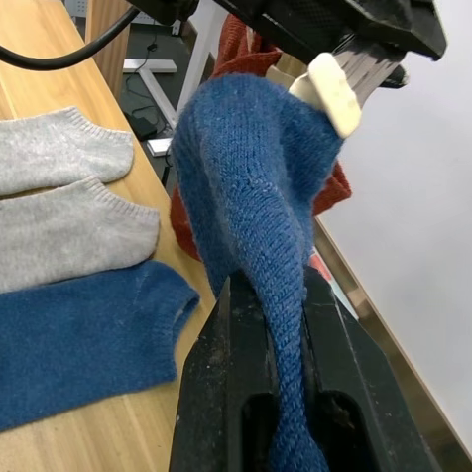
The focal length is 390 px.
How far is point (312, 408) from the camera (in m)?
0.06
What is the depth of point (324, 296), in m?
0.08
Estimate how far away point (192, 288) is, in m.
0.31
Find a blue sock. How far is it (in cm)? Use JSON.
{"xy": [10, 360], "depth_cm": 23.3}
